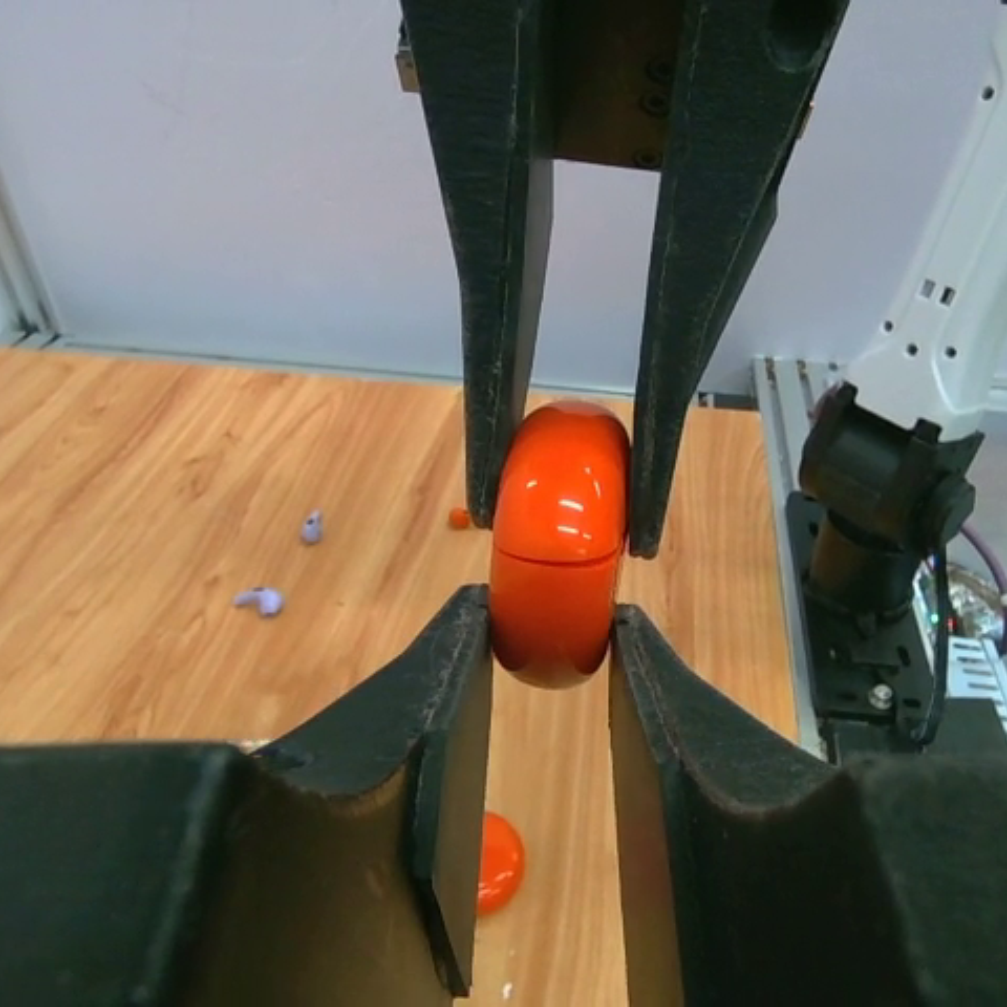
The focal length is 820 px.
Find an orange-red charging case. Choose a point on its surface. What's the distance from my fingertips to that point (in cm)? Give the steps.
Where the fingertips would meet: at (550, 613), depth ≈ 14.9 cm
Orange-red charging case: at (561, 550), depth ≈ 12.1 cm
Ahead = object depth - fingertip depth = 12.1 - 14.9 = -2.8 cm
Right of the fingertips ≈ 0.2 cm
Down from the fingertips ≈ -1.3 cm
Straight-line distance = sqrt(ahead^2 + right^2 + down^2) = sqrt((-2.8)^2 + 0.2^2 + (-1.3)^2) = 3.1 cm
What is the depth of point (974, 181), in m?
0.370
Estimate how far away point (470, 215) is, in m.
0.115
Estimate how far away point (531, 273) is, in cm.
13.0
